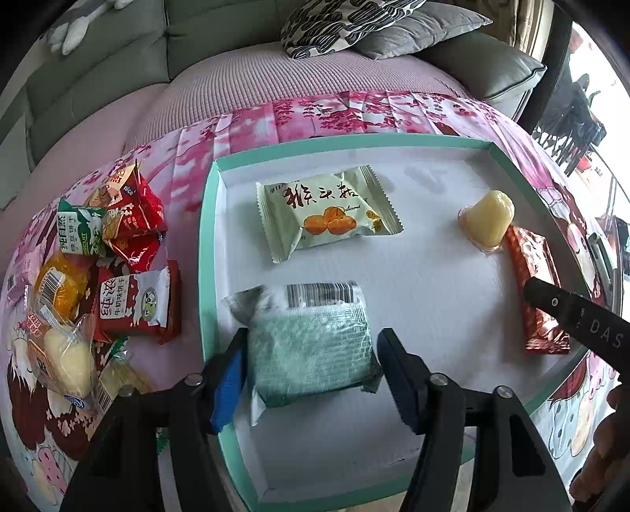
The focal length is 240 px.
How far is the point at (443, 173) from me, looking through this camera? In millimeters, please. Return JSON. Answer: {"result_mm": 195}
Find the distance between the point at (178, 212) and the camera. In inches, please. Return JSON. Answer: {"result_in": 7.1}
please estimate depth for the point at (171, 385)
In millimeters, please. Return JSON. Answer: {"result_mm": 121}
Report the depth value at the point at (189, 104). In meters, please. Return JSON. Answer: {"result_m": 0.293}
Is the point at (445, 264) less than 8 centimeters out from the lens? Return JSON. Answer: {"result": false}
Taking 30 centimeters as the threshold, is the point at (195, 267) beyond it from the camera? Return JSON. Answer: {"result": false}
